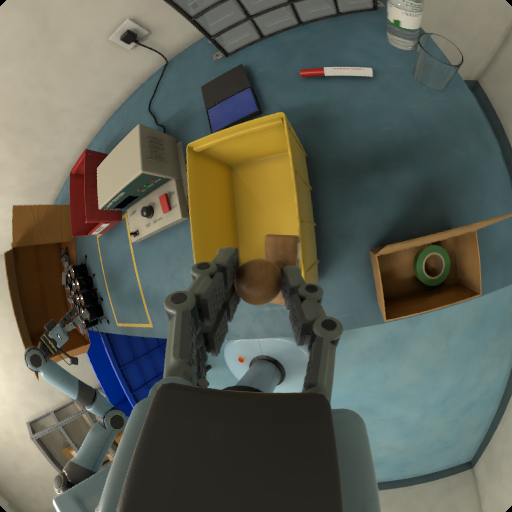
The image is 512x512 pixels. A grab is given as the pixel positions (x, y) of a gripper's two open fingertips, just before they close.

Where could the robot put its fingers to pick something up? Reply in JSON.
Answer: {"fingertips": [[332, 87], [342, 62]]}

